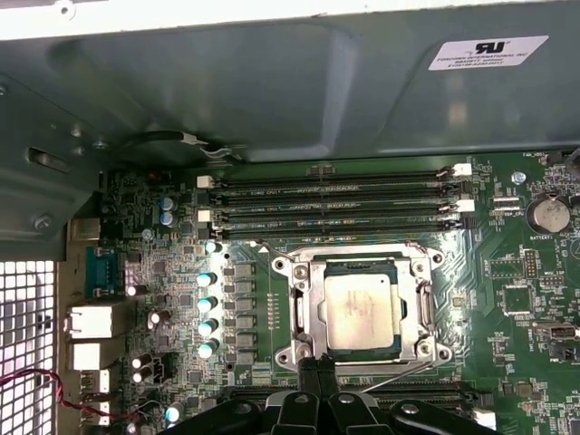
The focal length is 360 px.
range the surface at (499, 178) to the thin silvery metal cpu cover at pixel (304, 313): 5.6 in
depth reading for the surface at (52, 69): 4.5 in
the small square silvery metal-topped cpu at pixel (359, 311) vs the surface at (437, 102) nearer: the surface at (437, 102)
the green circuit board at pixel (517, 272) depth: 8.3 in
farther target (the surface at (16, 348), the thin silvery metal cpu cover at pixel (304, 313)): the thin silvery metal cpu cover at pixel (304, 313)
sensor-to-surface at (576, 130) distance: 7.4 in
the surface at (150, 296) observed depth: 8.7 in
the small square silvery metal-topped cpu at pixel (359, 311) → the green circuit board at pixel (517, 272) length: 3.8 in
